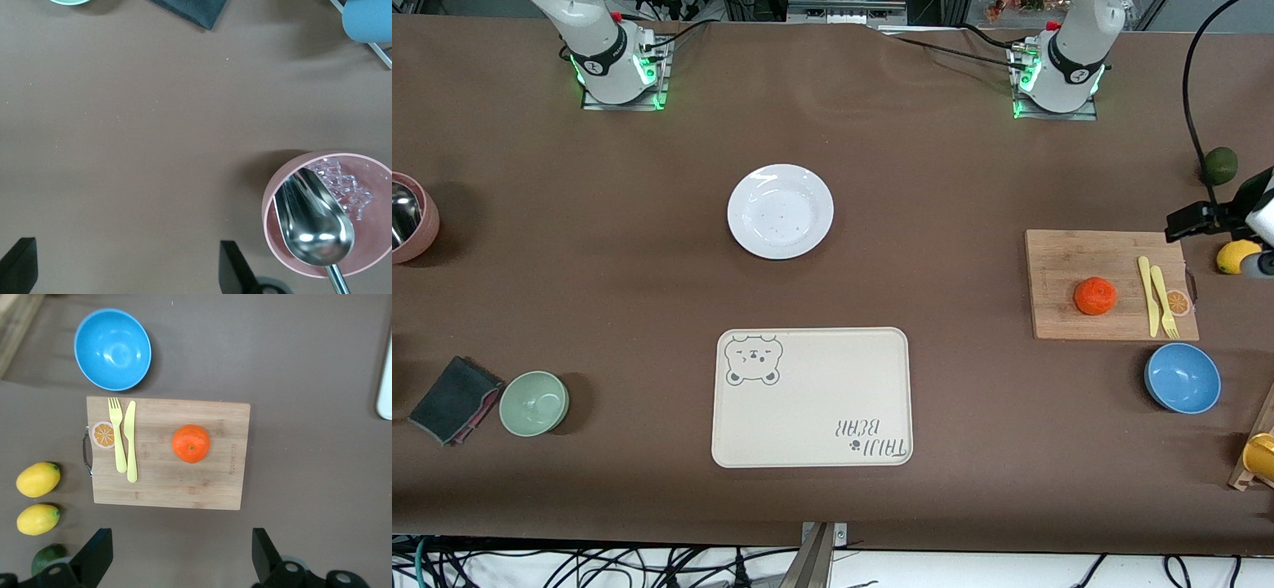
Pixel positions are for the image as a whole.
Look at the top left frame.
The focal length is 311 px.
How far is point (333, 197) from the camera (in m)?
0.454
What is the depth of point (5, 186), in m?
0.551
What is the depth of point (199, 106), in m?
0.498
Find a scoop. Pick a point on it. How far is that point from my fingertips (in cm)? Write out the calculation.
Where the fingertips would meet: pixel (130, 246), depth ≈ 16.4 cm
Scoop: pixel (313, 226), depth ≈ 45.2 cm
Forward = object depth - fingertip depth = 45.2 - 16.4 = 28.8 cm
Right of the fingertips ≈ 24.8 cm
Down from the fingertips ≈ 7.5 cm
Straight-line distance = sqrt(forward^2 + right^2 + down^2) = sqrt(28.8^2 + 24.8^2 + 7.5^2) = 38.7 cm
